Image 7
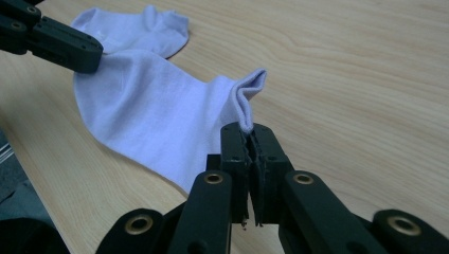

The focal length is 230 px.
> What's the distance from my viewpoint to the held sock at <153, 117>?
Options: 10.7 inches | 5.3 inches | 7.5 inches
7.5 inches
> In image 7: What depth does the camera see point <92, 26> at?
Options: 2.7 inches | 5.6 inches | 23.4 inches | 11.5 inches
11.5 inches
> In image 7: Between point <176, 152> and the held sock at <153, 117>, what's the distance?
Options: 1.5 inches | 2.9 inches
1.5 inches
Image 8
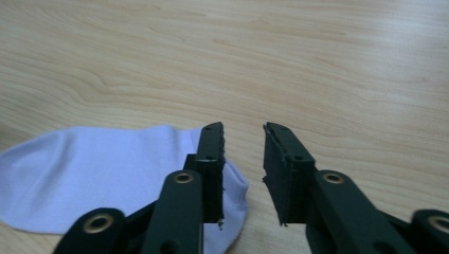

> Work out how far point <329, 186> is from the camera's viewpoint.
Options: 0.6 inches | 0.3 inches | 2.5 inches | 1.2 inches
2.5 inches
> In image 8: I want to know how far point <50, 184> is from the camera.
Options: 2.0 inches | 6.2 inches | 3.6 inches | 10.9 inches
6.2 inches
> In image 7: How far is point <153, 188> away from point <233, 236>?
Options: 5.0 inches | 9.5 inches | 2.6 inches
2.6 inches
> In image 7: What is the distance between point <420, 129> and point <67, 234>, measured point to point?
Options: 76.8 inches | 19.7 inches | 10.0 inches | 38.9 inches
10.0 inches
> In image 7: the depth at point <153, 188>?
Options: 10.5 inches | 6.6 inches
6.6 inches
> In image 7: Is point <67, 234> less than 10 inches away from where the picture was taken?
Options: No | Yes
Yes
